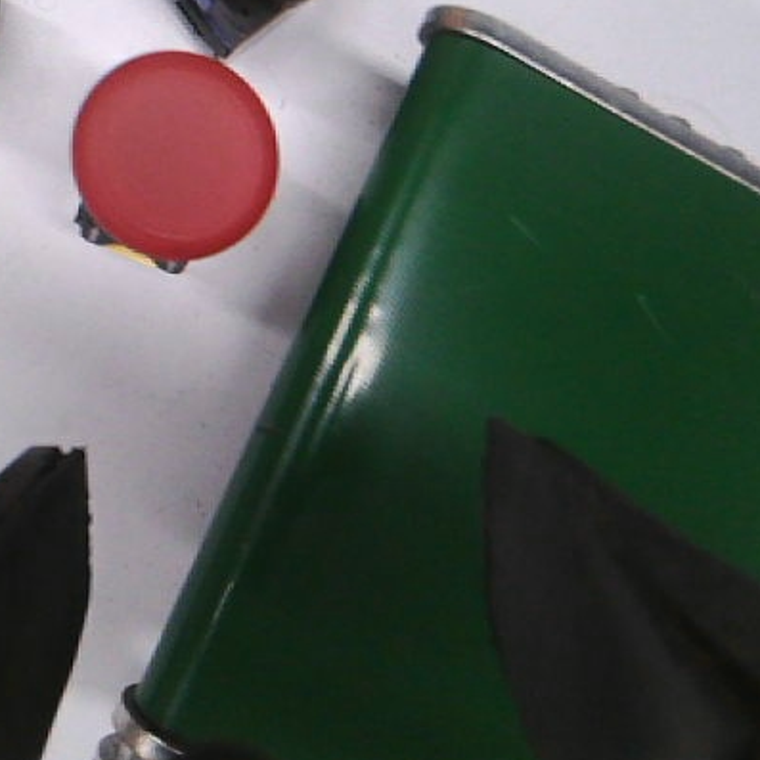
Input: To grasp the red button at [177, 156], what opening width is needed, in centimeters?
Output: Approximately 3.8 centimeters.
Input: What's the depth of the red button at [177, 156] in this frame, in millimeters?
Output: Approximately 173 millimeters.
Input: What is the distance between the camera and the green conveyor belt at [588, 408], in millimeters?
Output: Approximately 199 millimeters.
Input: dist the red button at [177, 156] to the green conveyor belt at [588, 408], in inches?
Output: Approximately 4.0 inches.
